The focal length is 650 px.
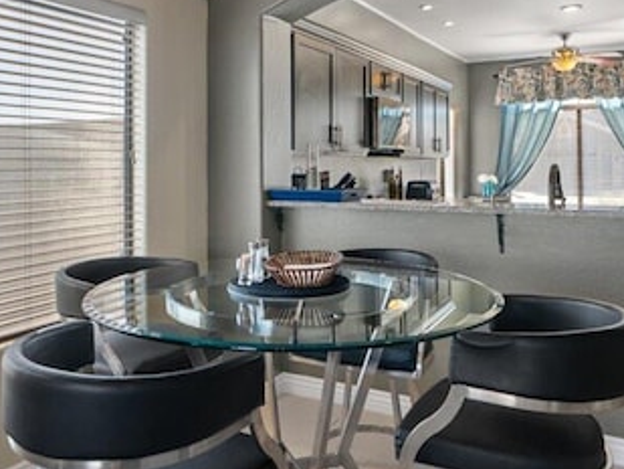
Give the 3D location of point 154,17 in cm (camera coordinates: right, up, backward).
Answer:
(-82, 112, -321)

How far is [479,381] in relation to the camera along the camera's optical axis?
1697 mm

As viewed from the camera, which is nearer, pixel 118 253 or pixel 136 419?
pixel 136 419

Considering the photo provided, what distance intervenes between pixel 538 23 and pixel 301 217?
382 centimetres

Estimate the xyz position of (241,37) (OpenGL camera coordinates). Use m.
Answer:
(-0.40, 1.10, -3.50)

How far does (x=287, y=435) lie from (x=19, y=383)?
81.6 inches

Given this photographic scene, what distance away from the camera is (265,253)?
220 cm

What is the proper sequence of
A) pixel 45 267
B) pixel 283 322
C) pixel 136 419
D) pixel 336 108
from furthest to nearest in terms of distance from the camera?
pixel 336 108, pixel 45 267, pixel 283 322, pixel 136 419

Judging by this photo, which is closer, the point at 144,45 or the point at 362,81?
the point at 144,45

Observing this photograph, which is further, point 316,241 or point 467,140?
point 467,140

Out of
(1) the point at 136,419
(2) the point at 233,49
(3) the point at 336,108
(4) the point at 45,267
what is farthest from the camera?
(3) the point at 336,108

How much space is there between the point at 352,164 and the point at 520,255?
85.9 inches

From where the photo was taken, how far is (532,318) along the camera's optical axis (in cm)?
214

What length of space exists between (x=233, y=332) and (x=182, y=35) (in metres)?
2.27

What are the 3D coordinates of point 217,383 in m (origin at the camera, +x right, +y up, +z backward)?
(-0.20, -0.30, -1.38)

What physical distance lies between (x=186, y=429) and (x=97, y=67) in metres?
2.13

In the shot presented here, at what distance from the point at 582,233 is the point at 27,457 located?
248cm

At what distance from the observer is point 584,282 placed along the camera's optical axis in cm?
303

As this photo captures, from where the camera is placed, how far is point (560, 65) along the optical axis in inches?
242

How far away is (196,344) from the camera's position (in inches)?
62.3

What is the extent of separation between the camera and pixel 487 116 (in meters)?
8.54

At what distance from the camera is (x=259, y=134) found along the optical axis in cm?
352

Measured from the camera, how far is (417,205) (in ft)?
10.8
